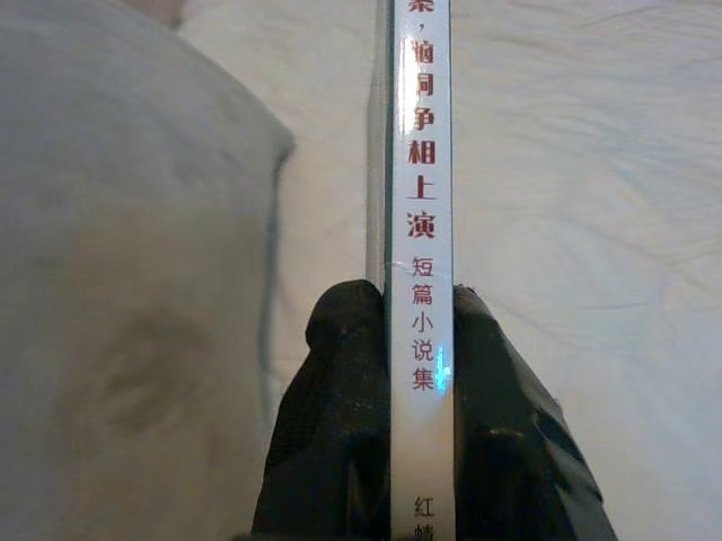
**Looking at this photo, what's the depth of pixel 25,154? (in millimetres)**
181

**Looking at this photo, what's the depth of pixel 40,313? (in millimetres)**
153

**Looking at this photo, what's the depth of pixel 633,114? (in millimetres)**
449

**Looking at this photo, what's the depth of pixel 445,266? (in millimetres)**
72

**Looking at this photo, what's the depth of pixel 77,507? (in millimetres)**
143

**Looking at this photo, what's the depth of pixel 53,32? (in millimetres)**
238

